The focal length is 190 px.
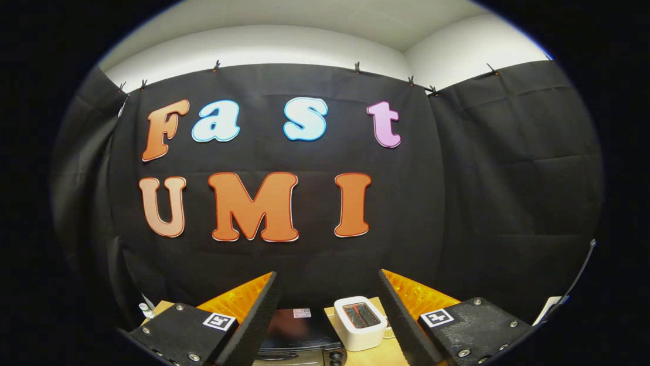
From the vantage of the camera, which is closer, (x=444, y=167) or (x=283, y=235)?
(x=283, y=235)

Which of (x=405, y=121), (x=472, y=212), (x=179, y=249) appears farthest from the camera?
(x=405, y=121)

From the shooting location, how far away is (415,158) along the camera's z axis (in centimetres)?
94.3

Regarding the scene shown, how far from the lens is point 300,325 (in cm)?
37.2

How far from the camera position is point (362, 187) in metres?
0.833

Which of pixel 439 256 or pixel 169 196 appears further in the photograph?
pixel 439 256

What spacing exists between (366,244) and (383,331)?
48.3 cm

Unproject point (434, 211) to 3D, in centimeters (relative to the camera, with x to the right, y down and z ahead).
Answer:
(60.4, 17.0, 92.6)

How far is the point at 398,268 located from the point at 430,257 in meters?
0.229

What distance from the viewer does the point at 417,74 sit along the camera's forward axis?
1.282 m

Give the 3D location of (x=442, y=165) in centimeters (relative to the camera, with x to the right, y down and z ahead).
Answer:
(69.4, -13.3, 98.8)

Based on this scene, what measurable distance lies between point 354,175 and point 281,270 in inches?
22.04

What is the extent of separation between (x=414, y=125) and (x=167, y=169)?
129.3cm

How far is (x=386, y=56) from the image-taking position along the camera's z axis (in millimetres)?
1224

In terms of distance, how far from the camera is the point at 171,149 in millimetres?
651

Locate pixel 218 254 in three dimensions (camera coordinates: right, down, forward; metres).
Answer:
(-0.444, 0.333, 0.654)

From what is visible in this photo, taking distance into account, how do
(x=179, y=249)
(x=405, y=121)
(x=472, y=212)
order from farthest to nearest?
(x=405, y=121), (x=472, y=212), (x=179, y=249)

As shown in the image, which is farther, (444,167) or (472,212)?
(444,167)

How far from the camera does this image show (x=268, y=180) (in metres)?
0.731

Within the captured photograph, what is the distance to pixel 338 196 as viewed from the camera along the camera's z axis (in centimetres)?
80.1

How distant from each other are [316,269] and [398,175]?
2.072ft

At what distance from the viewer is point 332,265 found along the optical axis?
75.9 cm

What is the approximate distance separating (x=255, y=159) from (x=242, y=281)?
59.6cm
